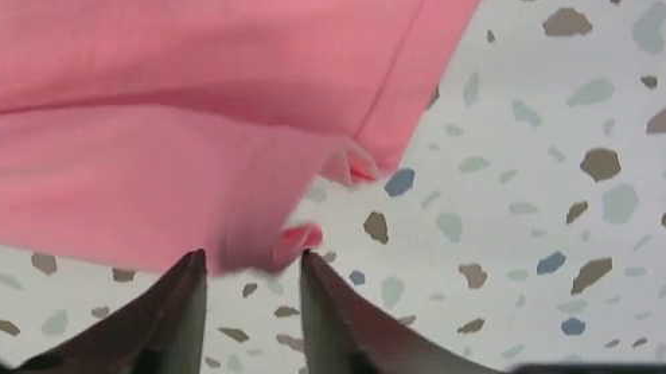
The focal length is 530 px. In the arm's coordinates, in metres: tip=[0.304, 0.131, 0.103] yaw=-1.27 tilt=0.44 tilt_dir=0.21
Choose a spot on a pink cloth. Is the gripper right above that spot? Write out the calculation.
Pink cloth: pixel (113, 66)
Spot straight below the gripper: (245, 156)
Offset right in the picture: about -0.052 m
Offset up in the picture: about 0.038 m
Picture right, in the arm's axes = (cos(yaw), sin(yaw)) = (cos(-1.27), sin(-1.27)) = (0.296, -0.955)
Picture up, in the arm's axes = (-sin(yaw), cos(yaw)) = (0.955, 0.296)
Move = offset right * picture right + offset up * picture up = -0.052 * (0.296, -0.955) + 0.038 * (0.955, 0.296) = (0.021, 0.061) m
Target = tip + move = (0.304, 0.131) + (0.021, 0.061) = (0.325, 0.192) m
Length of the move = sqrt(0.021^2 + 0.061^2) = 0.065 m
Lined up (within 0.02 m)? 0.065 >= 0.02, so no
